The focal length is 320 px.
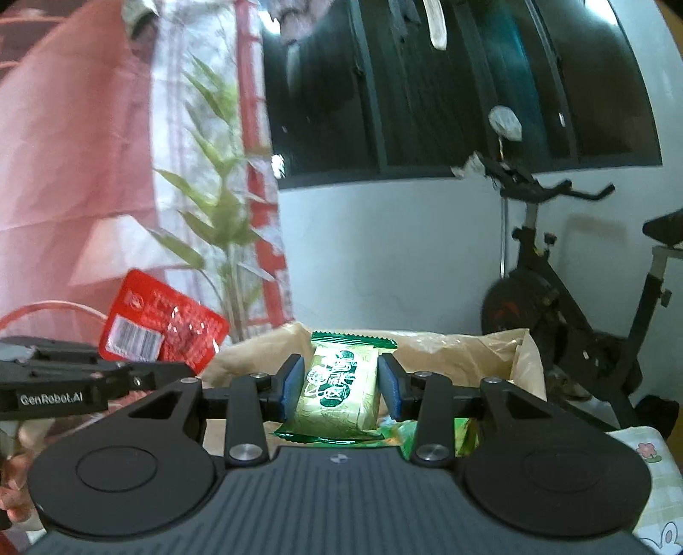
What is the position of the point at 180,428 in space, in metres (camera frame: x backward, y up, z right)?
(-0.060, -0.033, -0.036)

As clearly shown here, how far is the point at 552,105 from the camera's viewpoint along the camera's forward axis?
1.154 metres

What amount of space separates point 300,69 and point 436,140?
787 millimetres

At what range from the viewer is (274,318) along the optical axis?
890mm

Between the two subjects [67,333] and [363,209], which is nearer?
[67,333]

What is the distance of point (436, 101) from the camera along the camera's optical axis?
1.491 metres

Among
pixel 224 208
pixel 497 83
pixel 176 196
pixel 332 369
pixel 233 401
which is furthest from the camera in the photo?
pixel 497 83

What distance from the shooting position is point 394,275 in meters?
1.343

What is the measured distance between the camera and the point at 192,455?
0.051 meters

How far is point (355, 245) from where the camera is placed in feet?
4.181

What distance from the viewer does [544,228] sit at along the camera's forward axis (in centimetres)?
124.4

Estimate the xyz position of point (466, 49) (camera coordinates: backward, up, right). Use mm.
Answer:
(-1420, 1399, 760)

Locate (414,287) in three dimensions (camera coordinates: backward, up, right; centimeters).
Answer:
(-137.9, -2.4, 32.8)

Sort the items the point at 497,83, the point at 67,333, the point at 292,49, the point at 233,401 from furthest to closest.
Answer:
the point at 497,83
the point at 292,49
the point at 67,333
the point at 233,401

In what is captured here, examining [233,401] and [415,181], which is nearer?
[233,401]

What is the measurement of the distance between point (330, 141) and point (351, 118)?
0.556 ft

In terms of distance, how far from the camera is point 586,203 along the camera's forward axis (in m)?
0.997

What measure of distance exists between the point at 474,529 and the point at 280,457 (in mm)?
39

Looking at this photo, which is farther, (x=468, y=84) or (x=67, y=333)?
(x=468, y=84)

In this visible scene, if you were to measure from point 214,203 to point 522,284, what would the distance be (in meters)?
1.133

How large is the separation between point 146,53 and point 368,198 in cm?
98.5

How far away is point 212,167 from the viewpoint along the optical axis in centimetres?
70.4

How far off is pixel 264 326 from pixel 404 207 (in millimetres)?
812
